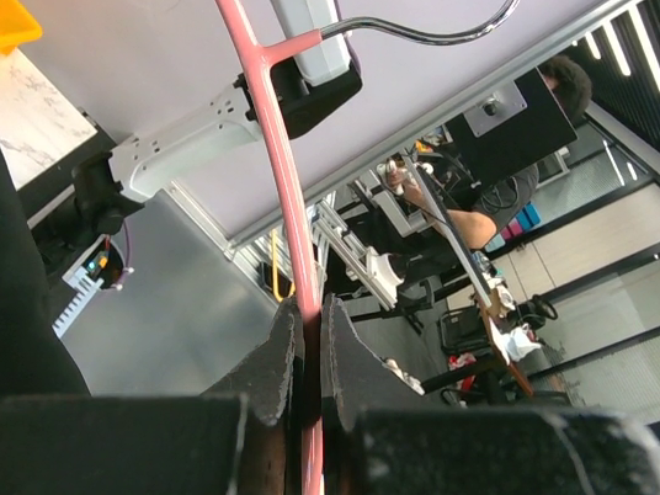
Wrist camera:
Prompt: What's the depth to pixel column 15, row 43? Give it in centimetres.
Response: 70.8 centimetres from the camera.

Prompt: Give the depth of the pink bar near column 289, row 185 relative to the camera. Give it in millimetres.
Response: Around 131 millimetres.

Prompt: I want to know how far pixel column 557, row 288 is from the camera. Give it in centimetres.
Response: 437.9 centimetres, roughly.

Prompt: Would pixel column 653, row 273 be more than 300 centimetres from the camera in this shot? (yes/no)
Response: yes

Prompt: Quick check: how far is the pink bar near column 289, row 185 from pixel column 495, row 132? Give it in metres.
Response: 0.917 metres or so.

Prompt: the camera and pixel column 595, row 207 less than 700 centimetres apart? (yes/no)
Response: yes

